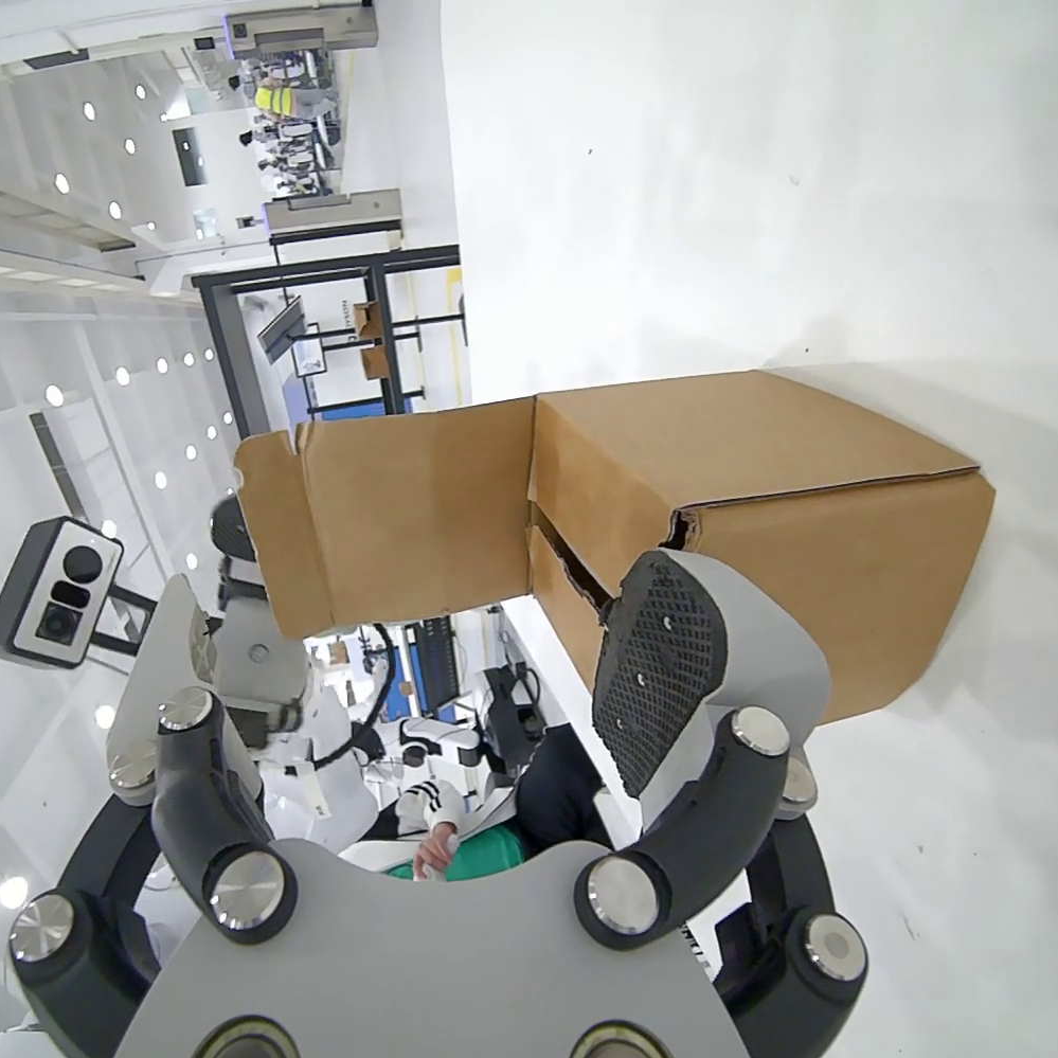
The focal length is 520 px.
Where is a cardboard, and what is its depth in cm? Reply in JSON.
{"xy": [849, 514], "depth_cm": 10.5}
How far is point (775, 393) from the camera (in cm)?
14.8
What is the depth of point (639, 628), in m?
0.100
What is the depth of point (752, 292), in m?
0.173
